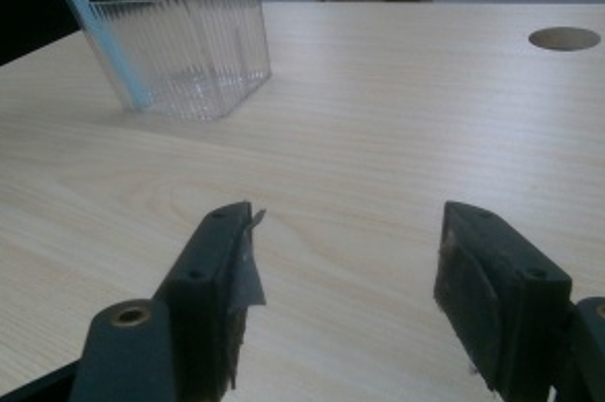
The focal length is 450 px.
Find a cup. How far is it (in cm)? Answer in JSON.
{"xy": [180, 42], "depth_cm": 28.7}
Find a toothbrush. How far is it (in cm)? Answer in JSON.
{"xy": [102, 42], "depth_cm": 31.5}
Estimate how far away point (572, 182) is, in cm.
22.1
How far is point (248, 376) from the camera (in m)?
0.167
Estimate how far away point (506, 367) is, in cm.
7.4
